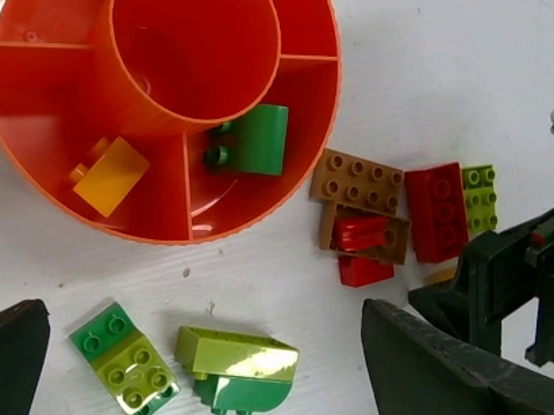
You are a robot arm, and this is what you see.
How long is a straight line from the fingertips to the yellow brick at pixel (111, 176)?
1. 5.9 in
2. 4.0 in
2. 4.0 in
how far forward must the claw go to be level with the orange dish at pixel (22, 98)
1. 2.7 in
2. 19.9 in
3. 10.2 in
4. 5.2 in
4. 5.2 in
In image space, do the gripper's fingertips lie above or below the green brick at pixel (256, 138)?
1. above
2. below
2. below
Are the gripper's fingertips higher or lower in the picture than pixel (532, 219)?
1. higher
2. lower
2. lower
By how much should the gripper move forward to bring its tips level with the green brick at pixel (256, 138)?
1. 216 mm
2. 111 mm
2. 111 mm
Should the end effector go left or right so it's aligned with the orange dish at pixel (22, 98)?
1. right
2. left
2. left
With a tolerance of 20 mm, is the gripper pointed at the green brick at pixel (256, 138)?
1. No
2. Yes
1. No
